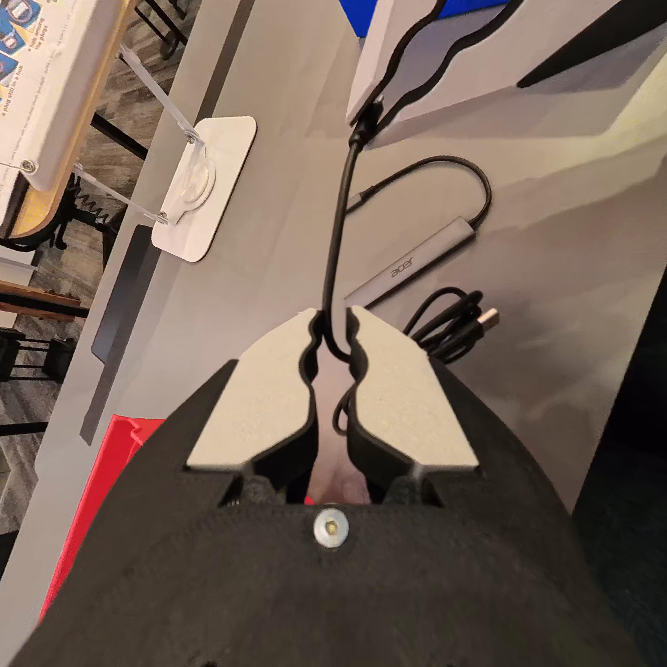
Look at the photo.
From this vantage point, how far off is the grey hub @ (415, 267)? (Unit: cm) Roughly 24.0 cm from the viewpoint.
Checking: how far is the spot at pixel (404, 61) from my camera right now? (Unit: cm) It's about 29.4 cm away.
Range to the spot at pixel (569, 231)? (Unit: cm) That's 19.9 cm.
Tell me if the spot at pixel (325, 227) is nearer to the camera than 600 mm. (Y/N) Y
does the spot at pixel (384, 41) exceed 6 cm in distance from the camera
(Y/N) Y
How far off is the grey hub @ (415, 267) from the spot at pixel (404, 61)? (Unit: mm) Roughly 235 mm in a straight line.
